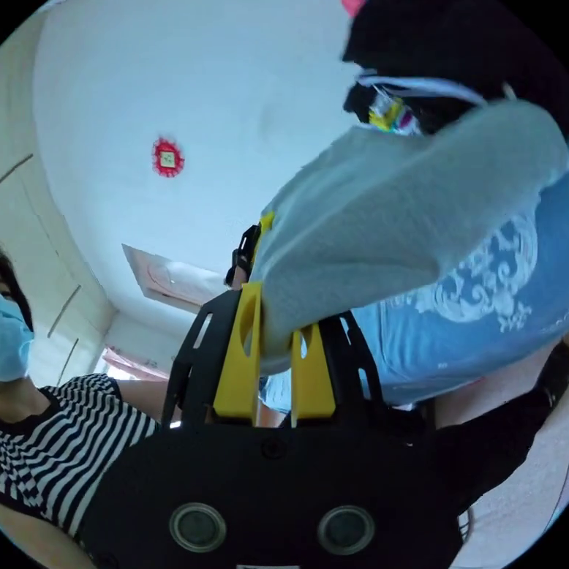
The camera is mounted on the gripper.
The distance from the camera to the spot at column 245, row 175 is 1.042 metres.
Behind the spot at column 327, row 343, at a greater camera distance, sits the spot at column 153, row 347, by 2.824 metres.
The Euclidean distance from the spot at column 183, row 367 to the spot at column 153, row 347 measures 3.692 metres.
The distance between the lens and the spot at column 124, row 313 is 2.923 metres.
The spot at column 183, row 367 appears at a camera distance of 0.068 metres.
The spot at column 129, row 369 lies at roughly 2.567 metres from the camera.
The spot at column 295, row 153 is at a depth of 0.914 metres.
